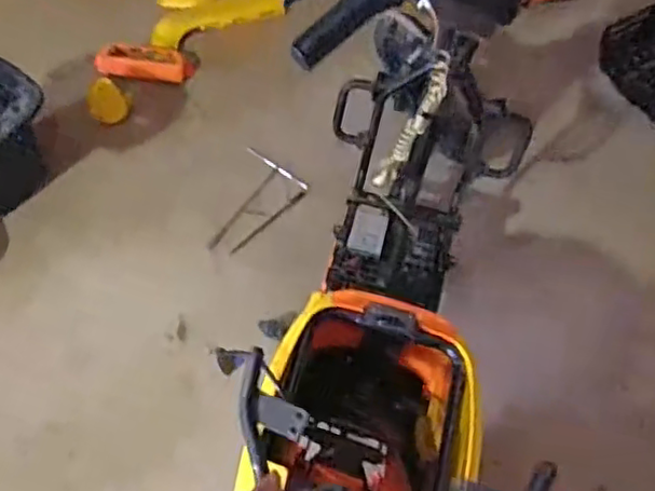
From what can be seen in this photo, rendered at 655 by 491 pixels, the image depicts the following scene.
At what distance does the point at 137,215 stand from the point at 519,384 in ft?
3.451

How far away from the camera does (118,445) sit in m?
1.388

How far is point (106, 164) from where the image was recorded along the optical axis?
5.087ft

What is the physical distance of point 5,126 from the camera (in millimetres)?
1166

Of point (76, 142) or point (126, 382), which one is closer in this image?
point (126, 382)

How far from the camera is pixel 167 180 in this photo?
1.582 metres

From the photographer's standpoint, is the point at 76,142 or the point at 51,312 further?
the point at 76,142

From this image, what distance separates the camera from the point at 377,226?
4.402 feet

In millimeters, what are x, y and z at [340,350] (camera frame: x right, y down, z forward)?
(17, 176, 1146)

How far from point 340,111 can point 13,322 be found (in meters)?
0.835

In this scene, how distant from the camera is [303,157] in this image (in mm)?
1590

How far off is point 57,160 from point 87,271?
31.7 cm

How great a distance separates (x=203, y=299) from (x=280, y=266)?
18.9 centimetres

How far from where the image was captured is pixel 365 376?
1.178 meters

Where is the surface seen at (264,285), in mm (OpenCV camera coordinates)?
(-145, 90, 1501)

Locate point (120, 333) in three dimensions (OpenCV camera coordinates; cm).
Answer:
(-46.0, 19.7, 143.5)

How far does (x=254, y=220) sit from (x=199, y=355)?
13.72 inches

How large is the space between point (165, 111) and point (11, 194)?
1.431ft

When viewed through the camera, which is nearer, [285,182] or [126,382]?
[126,382]

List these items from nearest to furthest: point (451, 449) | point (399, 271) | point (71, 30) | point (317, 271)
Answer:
point (451, 449) → point (399, 271) → point (317, 271) → point (71, 30)

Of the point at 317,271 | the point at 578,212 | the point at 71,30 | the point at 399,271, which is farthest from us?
the point at 71,30

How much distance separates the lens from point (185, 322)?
144.8 centimetres

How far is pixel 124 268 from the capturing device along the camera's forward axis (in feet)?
4.904
